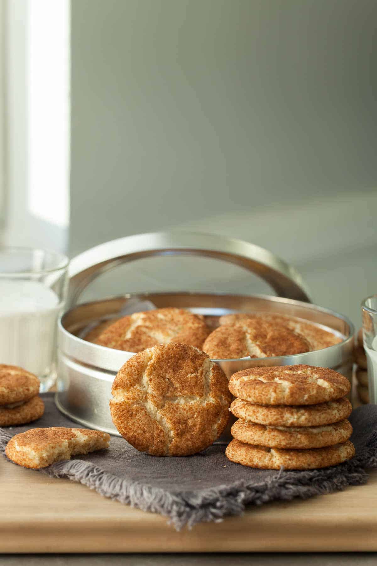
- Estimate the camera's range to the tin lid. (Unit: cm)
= 67.6
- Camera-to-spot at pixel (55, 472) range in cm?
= 52.1
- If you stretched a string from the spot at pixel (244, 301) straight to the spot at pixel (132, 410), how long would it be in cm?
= 21.1
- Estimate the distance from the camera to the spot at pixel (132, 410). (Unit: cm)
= 54.3
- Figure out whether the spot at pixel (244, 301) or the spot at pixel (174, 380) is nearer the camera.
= spot at pixel (174, 380)
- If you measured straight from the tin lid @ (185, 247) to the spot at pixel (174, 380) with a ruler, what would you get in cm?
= 14.8
